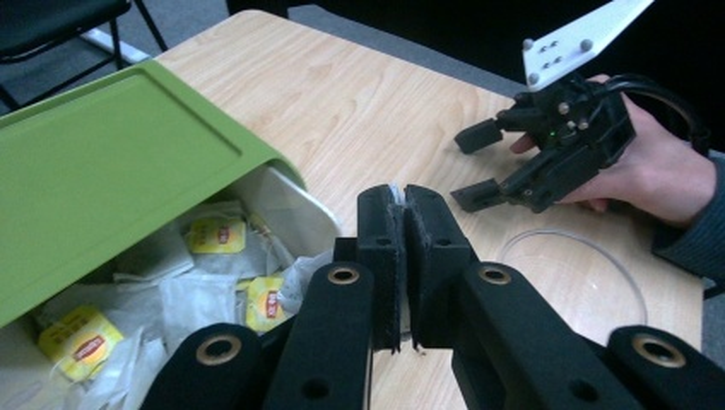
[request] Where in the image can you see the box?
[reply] [282, 200]
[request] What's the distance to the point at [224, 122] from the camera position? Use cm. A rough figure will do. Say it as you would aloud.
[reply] Nineteen centimetres
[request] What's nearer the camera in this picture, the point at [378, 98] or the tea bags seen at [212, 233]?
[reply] The tea bags seen at [212, 233]
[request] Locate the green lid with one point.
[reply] [110, 163]
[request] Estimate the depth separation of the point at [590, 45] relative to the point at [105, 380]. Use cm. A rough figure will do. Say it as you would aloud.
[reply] Four centimetres
